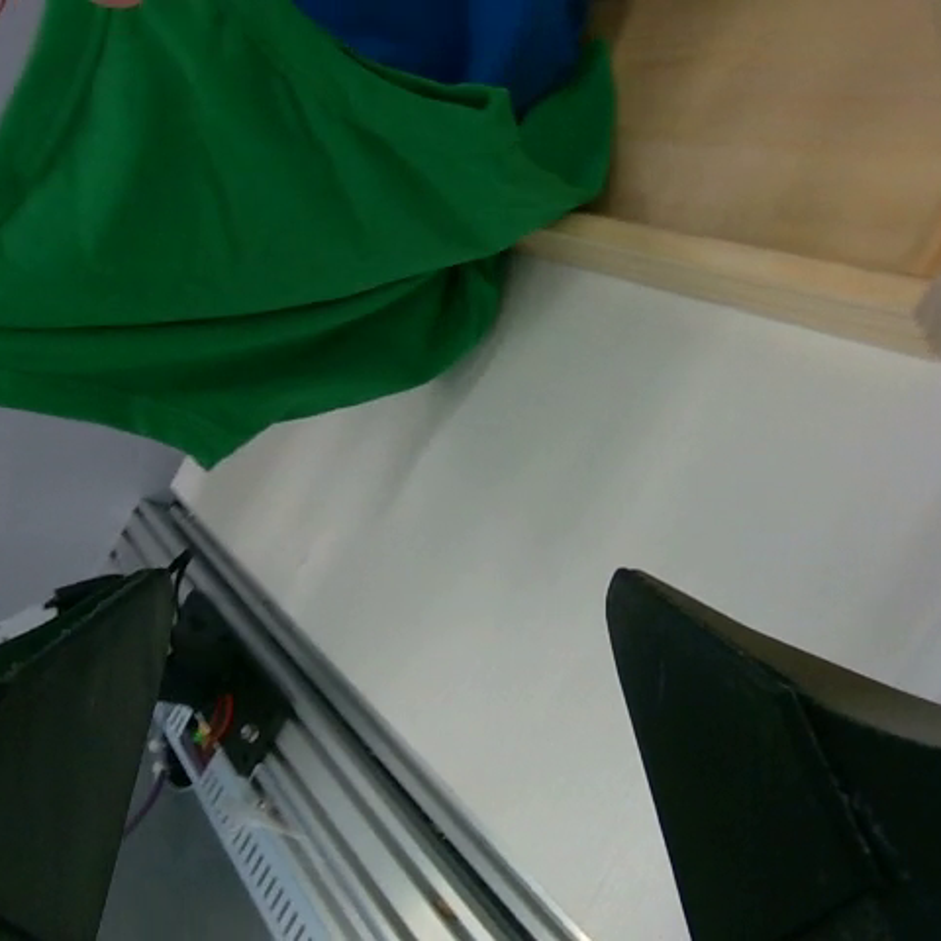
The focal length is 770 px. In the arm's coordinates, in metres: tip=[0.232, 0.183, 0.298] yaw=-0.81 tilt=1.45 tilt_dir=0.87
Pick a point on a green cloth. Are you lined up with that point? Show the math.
Green cloth: at (222, 226)
Where the gripper would land if lowered vertically: (838, 768)
Error right in the image ~ -0.150 m
Error up in the image ~ 0.248 m
Image right, in the arm's axes = (cos(yaw), sin(yaw)) = (cos(-0.81), sin(-0.81)) = (0.689, -0.724)
Image up, in the arm's axes = (-sin(yaw), cos(yaw)) = (0.724, 0.689)
Move = error right * image right + error up * image up = -0.150 * (0.689, -0.724) + 0.248 * (0.724, 0.689) = (0.076, 0.279) m
New position = tip + move = (0.232, 0.183) + (0.076, 0.279) = (0.308, 0.462) m
Length of the move = sqrt(0.076**2 + 0.279**2) = 0.289 m
Lined up (within 0.02 m)? 0.289 >= 0.02, so no
